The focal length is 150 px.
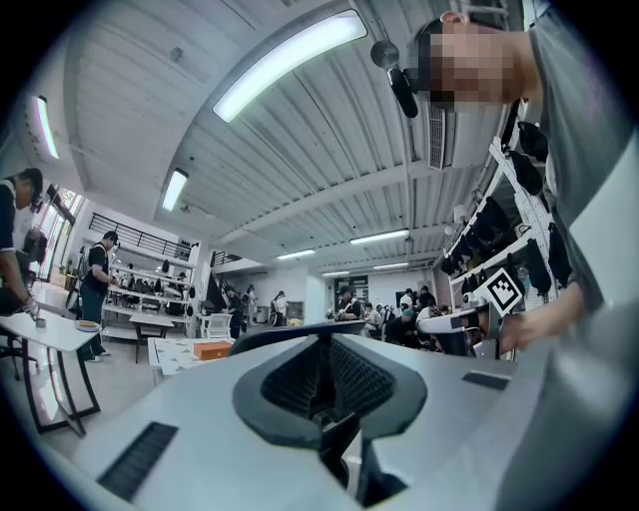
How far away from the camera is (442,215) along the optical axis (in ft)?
8.723

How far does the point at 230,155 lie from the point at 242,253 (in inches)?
140.78

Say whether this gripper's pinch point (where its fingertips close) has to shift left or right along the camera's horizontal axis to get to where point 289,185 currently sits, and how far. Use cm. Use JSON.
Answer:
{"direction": "left", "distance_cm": 48.9}

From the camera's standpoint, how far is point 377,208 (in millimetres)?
2671

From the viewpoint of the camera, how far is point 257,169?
6.067ft

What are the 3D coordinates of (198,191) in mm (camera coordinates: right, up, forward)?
(-2156, 1171, 2118)

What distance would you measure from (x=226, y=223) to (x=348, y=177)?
294.0 cm

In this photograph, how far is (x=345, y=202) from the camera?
2555 mm

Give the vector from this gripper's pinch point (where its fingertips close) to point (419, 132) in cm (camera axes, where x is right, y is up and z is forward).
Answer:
(108.9, 143.4, 108.7)

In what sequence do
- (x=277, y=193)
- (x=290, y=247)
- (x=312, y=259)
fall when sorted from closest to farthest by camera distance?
(x=277, y=193), (x=290, y=247), (x=312, y=259)

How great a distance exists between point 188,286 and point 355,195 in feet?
13.403

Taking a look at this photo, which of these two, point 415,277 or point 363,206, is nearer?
point 363,206

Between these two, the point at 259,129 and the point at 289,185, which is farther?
the point at 289,185

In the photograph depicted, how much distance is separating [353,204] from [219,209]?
267.9 cm

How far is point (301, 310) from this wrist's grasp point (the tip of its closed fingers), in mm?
5296

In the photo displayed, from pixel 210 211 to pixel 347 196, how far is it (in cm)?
281.6

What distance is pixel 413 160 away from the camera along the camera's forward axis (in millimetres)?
1581

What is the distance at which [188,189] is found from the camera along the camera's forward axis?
201.9 cm

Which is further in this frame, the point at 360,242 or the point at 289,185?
the point at 360,242

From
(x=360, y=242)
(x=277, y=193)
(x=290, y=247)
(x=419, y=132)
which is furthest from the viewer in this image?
(x=290, y=247)

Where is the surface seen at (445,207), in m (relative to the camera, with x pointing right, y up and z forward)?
(2.478, 0.992, 2.399)

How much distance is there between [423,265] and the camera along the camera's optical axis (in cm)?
490.4

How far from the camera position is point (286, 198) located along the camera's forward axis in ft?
8.107

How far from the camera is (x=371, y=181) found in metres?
1.873

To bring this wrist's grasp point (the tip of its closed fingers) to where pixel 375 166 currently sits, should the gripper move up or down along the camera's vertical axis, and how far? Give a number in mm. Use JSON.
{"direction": "up", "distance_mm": 1271}

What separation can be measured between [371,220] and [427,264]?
3494 millimetres

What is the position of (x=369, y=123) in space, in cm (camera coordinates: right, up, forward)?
(51.8, 140.1, 122.7)
